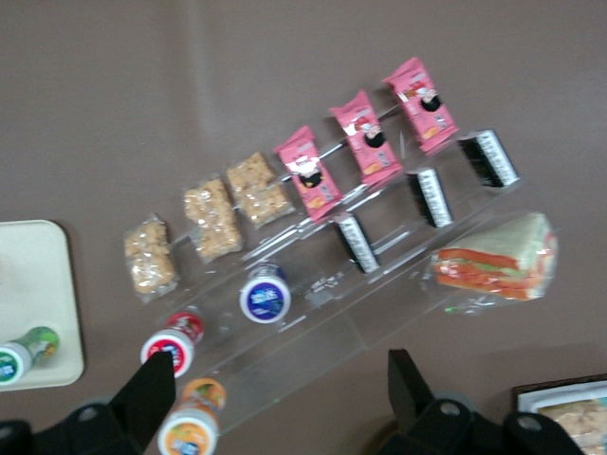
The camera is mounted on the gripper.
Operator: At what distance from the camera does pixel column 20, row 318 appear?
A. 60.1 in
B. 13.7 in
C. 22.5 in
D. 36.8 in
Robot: C
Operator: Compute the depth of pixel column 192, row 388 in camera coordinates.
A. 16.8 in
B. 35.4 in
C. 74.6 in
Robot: A
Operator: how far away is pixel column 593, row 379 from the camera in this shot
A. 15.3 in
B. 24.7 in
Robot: B
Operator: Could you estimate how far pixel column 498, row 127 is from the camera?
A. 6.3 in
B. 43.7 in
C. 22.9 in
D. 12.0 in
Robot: C
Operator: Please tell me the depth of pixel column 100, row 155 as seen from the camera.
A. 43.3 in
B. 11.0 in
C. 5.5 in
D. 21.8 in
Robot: D
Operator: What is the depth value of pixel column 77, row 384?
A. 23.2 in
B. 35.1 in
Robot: A
